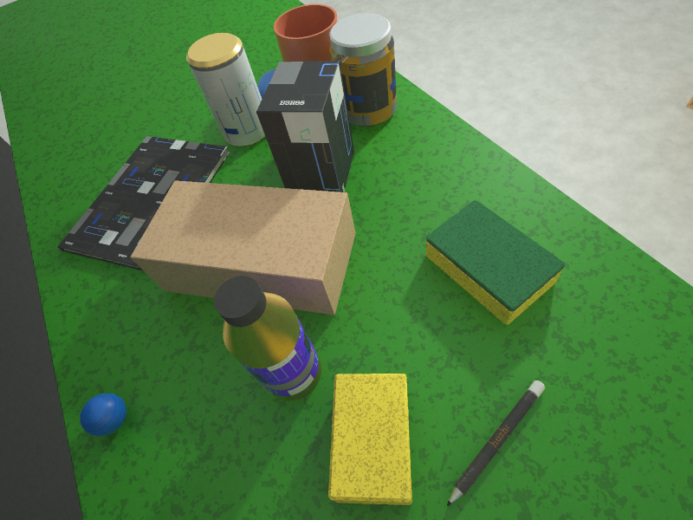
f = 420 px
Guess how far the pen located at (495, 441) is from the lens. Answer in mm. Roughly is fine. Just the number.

318

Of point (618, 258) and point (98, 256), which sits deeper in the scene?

point (98, 256)

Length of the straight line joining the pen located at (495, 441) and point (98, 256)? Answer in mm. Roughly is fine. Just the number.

451

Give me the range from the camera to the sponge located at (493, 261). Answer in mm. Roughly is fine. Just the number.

376

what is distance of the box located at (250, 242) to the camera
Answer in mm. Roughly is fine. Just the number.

385

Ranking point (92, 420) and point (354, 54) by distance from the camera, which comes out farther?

point (354, 54)

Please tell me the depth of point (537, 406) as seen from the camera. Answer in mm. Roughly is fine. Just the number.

336

